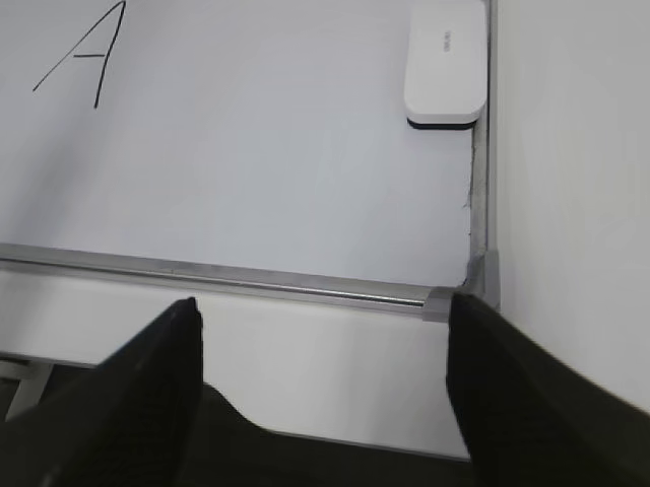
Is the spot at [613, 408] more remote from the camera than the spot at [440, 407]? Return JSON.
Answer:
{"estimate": false}
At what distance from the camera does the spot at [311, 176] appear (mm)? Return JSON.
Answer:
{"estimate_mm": 392}
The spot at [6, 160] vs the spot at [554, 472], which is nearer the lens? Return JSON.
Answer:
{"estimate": "spot at [554, 472]"}
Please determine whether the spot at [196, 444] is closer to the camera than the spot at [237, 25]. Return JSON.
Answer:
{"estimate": true}
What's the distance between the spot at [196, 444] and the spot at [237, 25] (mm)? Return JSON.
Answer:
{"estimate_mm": 375}
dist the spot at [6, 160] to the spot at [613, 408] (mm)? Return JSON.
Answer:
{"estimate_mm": 500}
